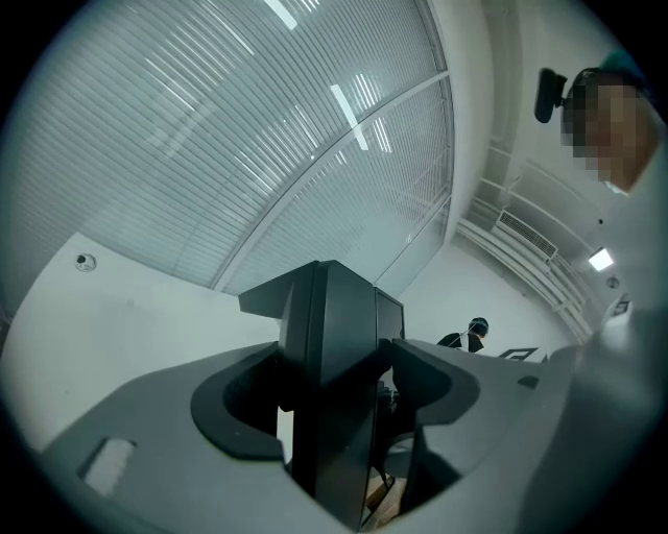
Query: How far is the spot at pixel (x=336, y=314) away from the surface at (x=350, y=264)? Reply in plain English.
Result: Between the spot at pixel (x=336, y=314) and the surface at (x=350, y=264), the distance is 0.924 meters.
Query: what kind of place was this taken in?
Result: it's an indoor room with white walls and a big panel of slatted blinds or ribbed glass.
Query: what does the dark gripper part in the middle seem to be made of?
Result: it looks like smooth black plastic.
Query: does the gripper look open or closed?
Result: the dark jaws look closed, pressed together in the middle.
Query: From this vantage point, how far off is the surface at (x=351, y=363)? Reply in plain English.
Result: The distance between the camera and the surface at (x=351, y=363) comes out to 0.094 meters.
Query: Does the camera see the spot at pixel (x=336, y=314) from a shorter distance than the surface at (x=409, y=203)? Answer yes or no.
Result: yes
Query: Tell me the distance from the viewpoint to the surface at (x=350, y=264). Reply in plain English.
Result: The estimated depth of the surface at (x=350, y=264) from the camera is 1.014 meters.
